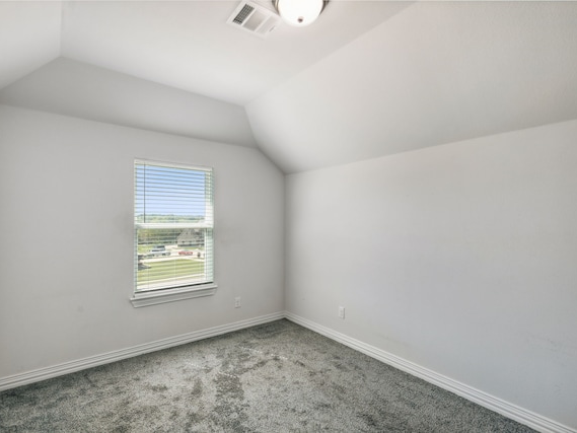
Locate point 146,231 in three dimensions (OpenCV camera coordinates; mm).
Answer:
(-1435, 154, 3042)

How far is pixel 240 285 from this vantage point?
3.69 m

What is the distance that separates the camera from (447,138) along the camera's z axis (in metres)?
2.36

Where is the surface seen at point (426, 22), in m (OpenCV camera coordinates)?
(0.80, -1.12, 1.73)

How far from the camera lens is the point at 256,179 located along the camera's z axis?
3812mm

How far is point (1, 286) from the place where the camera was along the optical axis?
2344 mm

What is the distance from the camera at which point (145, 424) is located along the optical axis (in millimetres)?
1966

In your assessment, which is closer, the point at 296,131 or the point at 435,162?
the point at 435,162

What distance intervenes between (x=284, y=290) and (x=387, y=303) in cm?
162

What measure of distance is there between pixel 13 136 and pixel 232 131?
1.87 m

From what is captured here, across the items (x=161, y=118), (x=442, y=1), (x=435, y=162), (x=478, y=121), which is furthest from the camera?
(x=161, y=118)

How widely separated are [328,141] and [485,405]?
252 centimetres

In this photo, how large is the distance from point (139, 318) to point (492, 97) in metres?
3.48

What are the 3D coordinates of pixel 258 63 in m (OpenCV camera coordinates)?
(-0.23, -1.18, 2.31)

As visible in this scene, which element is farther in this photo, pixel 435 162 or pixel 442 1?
pixel 435 162

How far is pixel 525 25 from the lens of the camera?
5.09 ft

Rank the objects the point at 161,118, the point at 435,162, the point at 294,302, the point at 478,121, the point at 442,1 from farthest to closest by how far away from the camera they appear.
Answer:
the point at 294,302
the point at 161,118
the point at 435,162
the point at 478,121
the point at 442,1

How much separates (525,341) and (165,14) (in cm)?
308

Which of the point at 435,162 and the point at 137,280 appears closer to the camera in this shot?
the point at 435,162

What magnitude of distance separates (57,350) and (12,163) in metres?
1.57

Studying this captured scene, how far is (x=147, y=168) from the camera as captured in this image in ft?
9.99

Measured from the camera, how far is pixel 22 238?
7.94 feet

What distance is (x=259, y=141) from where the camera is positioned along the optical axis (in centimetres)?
363
